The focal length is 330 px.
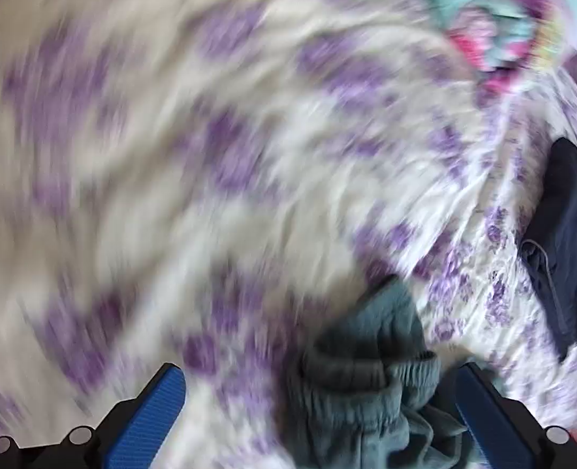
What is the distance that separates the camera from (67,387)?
106 mm

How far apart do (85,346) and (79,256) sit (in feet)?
0.124

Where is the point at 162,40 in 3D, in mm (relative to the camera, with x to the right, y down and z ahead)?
(-66, -102, 140)

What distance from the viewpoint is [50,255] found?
11.3 centimetres

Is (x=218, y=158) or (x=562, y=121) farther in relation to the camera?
(x=562, y=121)

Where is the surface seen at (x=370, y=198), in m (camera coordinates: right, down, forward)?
(0.046, -0.021, 0.180)

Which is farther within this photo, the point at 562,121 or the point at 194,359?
the point at 562,121

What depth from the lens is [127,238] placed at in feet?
0.422

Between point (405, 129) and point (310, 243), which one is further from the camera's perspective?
point (405, 129)

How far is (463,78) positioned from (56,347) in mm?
336

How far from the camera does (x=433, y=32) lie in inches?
9.14

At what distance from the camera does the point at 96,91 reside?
125mm

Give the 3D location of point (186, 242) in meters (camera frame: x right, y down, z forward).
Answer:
(-0.045, 0.003, 0.139)

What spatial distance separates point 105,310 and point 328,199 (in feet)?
0.392

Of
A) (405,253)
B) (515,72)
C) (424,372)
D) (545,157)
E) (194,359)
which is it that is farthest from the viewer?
(545,157)

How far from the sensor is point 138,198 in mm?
132

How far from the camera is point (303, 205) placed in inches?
6.42

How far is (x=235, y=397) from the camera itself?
0.450ft

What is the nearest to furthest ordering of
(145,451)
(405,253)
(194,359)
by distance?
1. (145,451)
2. (194,359)
3. (405,253)

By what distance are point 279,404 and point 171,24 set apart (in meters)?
0.205

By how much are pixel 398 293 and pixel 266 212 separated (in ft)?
0.289

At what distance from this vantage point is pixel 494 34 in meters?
0.216

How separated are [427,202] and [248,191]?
0.120 m
